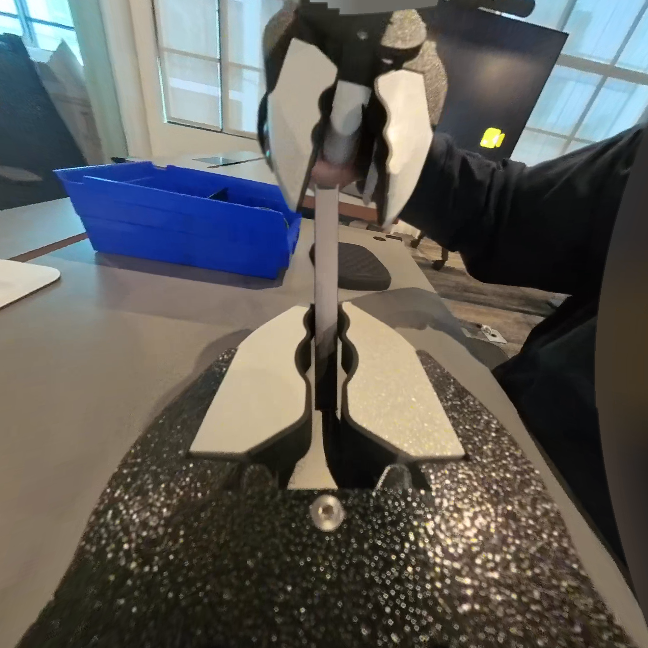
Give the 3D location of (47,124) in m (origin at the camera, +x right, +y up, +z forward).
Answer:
(-0.960, 0.691, 0.942)

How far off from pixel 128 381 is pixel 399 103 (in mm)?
266

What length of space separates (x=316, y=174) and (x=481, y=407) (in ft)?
0.617

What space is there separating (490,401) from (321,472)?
7.65 inches

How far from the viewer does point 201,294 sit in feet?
1.145

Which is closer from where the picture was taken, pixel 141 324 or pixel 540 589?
pixel 540 589

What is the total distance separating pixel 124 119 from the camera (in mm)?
3215

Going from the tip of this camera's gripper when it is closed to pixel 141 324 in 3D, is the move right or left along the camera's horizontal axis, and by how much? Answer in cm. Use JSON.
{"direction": "left", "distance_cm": 19.0}

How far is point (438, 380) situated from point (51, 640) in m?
0.091

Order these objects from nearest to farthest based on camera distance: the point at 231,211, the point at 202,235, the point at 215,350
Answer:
the point at 215,350, the point at 231,211, the point at 202,235

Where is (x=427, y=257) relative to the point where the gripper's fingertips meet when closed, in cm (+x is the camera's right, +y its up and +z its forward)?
(117.4, 74.4, 294.2)

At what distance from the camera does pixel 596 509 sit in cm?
19.1

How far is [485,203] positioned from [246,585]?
400 millimetres

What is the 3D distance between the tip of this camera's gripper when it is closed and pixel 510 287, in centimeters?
323.6

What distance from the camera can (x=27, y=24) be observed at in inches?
118.01

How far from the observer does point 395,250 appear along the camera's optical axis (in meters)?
0.655

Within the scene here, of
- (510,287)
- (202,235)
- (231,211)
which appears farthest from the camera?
(510,287)

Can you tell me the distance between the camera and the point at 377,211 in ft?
0.437

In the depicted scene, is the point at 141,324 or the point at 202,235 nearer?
the point at 141,324

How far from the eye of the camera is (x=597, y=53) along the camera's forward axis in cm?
296.9

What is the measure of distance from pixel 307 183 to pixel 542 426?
28.2 centimetres

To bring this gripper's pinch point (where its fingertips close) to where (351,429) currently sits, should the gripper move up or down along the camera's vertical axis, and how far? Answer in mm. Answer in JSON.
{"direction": "down", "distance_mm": 36}

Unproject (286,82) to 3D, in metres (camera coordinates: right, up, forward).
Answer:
(-0.018, 0.114, 0.128)

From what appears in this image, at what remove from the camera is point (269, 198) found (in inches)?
20.80

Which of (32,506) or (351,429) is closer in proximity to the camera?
(351,429)

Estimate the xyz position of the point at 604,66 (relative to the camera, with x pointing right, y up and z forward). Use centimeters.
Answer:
(311.6, 286.5, 302.3)

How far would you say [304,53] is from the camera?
0.449ft
